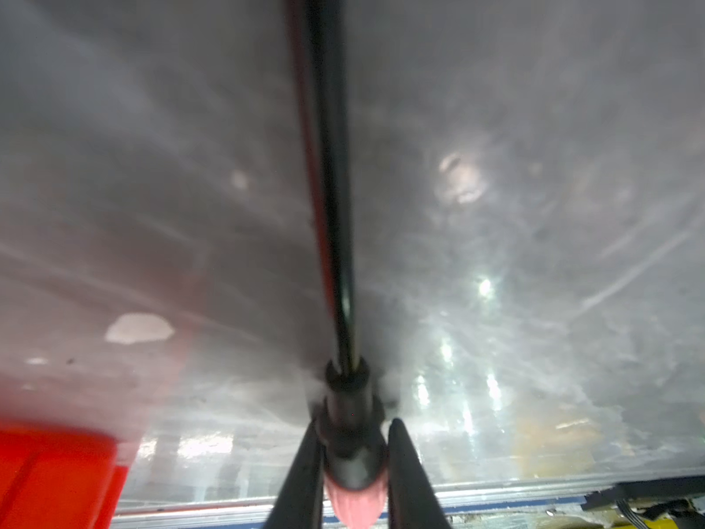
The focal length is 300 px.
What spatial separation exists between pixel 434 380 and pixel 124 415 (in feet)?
0.281

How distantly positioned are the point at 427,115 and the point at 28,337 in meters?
0.077

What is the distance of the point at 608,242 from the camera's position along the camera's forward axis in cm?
4.6

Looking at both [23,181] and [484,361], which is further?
[484,361]

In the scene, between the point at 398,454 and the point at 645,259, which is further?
the point at 398,454

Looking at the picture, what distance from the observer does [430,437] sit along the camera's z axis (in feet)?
0.374

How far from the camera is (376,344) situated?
0.208 ft

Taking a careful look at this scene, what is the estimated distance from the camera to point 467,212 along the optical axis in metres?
0.041

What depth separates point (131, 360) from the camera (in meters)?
0.065

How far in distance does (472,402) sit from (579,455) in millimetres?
120

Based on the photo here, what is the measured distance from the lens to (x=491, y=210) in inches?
1.60

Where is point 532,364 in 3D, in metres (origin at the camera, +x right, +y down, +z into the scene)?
(0.046, 0.024, 0.073)

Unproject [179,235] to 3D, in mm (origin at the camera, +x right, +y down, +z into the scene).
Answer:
(-24, -4, 43)

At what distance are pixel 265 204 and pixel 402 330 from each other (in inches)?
1.41

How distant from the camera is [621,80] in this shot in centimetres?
3.1

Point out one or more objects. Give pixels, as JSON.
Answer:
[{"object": "screwdriver", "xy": [333, 192]}]

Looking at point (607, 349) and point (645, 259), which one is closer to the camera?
point (645, 259)

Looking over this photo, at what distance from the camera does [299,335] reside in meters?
0.061
